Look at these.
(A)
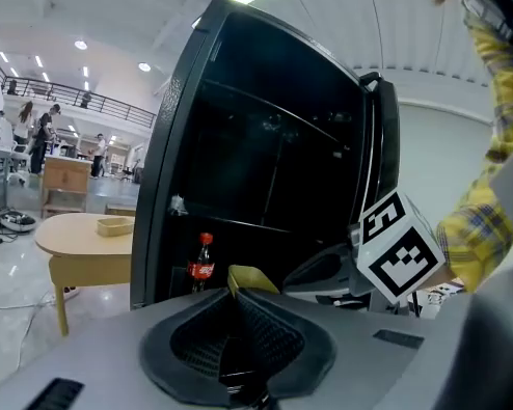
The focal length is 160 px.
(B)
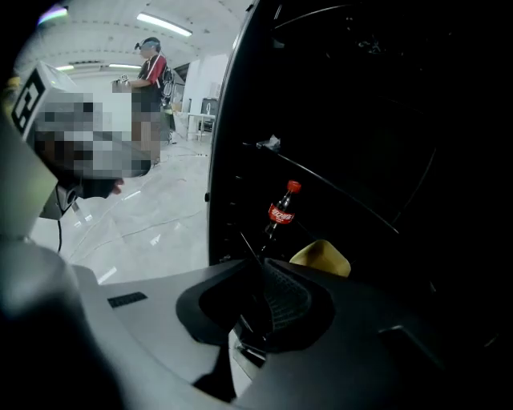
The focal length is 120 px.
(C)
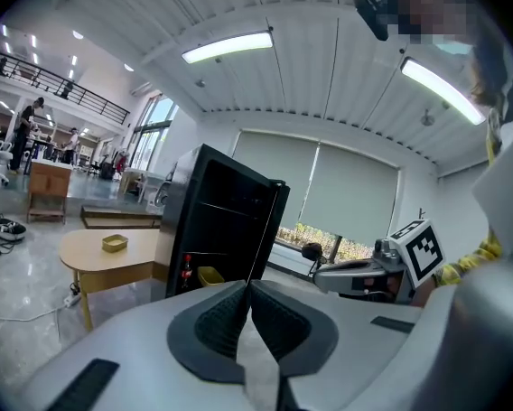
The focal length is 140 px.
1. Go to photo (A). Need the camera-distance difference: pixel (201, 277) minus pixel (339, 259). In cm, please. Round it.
11 centimeters
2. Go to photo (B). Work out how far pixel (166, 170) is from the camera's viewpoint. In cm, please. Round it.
145 centimeters
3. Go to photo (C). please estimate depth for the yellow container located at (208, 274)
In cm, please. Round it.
68 centimeters
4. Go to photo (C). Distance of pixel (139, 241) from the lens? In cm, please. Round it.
76 centimeters
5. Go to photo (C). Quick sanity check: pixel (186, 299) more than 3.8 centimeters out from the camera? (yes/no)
yes
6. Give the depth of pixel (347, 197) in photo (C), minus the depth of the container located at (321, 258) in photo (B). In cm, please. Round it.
191 centimeters
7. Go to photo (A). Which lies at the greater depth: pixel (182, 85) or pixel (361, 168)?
pixel (361, 168)
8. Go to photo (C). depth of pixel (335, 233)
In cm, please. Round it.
221 centimeters
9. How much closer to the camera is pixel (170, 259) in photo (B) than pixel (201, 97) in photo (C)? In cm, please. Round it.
188 centimeters
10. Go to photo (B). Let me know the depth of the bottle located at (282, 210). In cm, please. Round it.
26 centimeters
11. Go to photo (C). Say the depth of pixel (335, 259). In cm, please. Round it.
223 centimeters
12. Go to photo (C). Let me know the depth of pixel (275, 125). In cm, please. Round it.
254 centimeters
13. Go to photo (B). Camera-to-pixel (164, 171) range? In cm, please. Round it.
141 centimeters
